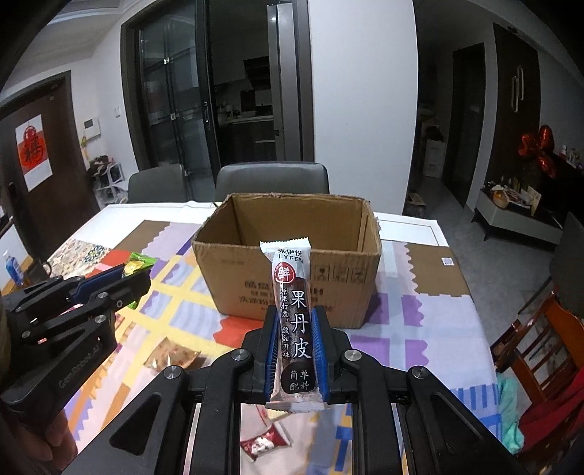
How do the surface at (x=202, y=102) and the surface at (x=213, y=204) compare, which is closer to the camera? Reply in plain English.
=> The surface at (x=213, y=204), by the look of it.
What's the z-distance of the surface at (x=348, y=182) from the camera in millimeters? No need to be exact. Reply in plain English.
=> Looks like 1343mm.
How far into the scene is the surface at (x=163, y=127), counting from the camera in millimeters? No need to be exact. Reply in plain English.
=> Depth: 1433mm.
